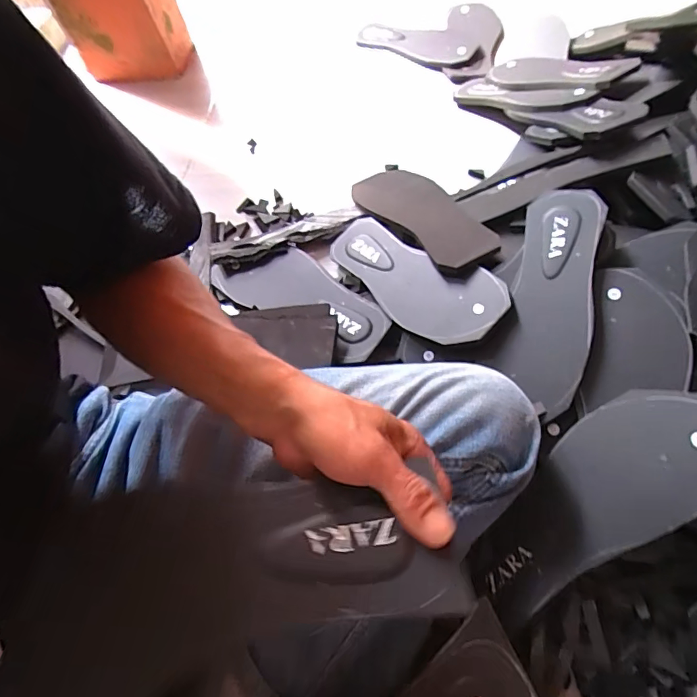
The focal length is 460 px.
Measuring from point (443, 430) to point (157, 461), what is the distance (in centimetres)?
21.8

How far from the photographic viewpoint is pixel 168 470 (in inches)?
14.39

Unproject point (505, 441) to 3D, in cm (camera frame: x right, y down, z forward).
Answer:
(11.8, 6.9, 34.1)

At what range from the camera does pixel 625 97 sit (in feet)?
1.759

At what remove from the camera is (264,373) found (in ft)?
0.943

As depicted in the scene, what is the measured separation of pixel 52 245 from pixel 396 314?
0.334m

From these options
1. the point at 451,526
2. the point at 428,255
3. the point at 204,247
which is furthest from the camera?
the point at 204,247

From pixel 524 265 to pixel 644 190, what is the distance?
145 millimetres

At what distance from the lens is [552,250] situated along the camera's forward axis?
45.1 centimetres

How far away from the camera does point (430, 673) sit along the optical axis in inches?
12.35

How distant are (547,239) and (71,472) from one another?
0.464 m

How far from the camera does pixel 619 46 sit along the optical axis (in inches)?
23.78

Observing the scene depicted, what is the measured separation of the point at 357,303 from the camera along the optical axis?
0.542 metres

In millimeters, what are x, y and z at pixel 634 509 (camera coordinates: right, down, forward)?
(217, 122, 343)

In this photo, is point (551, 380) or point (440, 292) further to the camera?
point (440, 292)

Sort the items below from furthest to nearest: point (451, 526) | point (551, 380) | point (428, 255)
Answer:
point (428, 255) > point (551, 380) > point (451, 526)

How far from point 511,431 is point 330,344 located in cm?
23.3

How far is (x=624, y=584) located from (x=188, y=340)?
378mm

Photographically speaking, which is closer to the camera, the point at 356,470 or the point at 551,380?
the point at 356,470

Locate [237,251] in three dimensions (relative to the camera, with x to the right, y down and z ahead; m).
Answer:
(-0.140, -0.125, 0.593)

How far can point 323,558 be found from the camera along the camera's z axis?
0.250 meters

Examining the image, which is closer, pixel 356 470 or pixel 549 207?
pixel 356 470

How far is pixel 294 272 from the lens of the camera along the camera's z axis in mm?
592
